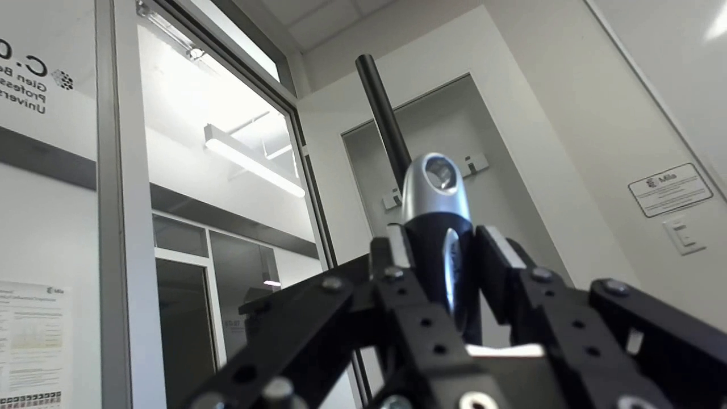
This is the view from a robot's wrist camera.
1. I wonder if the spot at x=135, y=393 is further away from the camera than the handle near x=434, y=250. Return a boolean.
true
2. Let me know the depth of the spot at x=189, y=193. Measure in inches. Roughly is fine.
~102 in
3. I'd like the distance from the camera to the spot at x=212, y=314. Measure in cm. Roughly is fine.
~279 cm
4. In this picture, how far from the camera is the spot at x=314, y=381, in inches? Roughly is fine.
~4 in
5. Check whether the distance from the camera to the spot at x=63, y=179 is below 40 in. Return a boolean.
false
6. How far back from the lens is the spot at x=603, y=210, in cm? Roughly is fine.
~148 cm
